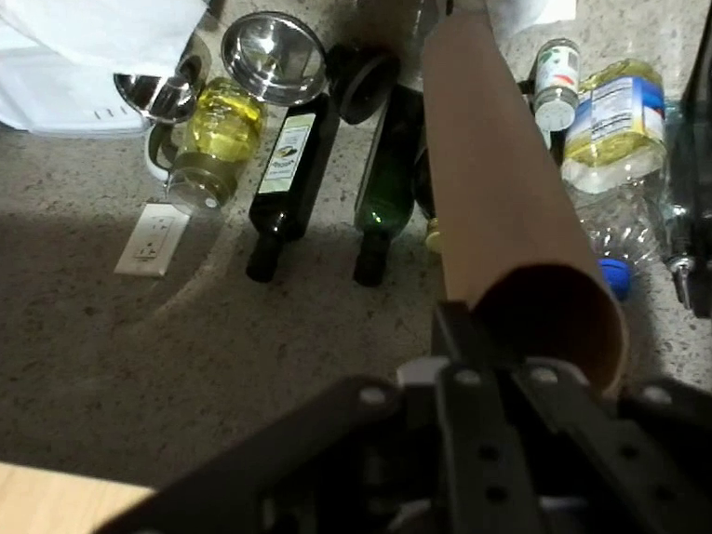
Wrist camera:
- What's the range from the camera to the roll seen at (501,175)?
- About 19.4 centimetres
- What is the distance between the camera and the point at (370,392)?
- About 12.0 centimetres
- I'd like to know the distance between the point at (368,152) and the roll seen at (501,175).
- About 68.9 centimetres
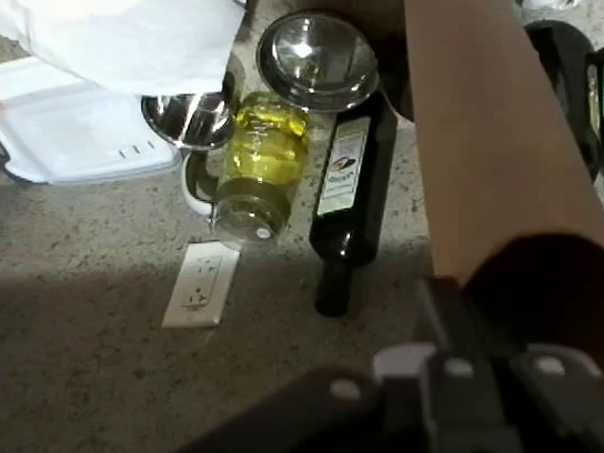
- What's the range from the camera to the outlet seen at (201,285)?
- About 88.0 centimetres
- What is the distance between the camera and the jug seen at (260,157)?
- About 87.9 centimetres
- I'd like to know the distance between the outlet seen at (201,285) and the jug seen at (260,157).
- About 15.3 centimetres
